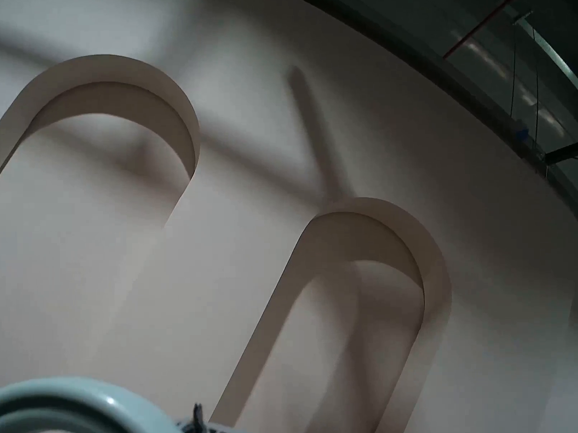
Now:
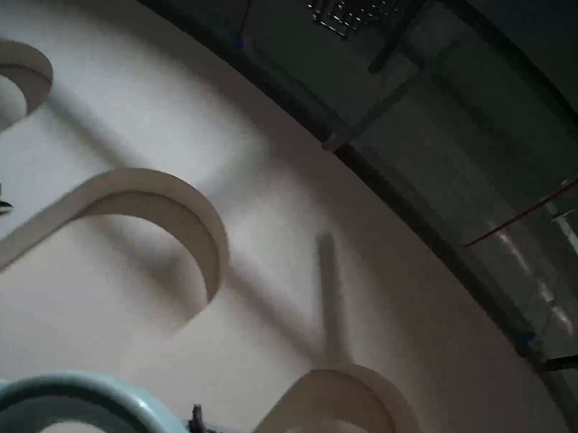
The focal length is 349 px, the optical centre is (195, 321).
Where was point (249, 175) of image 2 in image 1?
[192, 30]
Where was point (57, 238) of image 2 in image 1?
[14, 164]
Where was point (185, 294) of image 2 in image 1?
[164, 177]
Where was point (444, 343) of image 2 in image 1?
[442, 156]
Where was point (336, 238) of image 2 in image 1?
[304, 71]
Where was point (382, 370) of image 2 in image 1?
[386, 196]
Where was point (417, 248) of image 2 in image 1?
[392, 64]
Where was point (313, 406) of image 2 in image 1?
[325, 253]
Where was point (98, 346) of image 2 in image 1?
[95, 258]
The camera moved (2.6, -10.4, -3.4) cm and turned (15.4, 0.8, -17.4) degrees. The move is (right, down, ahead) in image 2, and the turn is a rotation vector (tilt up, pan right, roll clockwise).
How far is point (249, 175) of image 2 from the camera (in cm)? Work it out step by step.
Same point in image 1: (192, 30)
Lens distortion: too large to triangulate
Depth ≈ 175.0 cm
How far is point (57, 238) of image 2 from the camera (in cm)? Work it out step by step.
Same point in image 1: (14, 164)
Lens distortion: too large to triangulate
Depth ≈ 165.3 cm
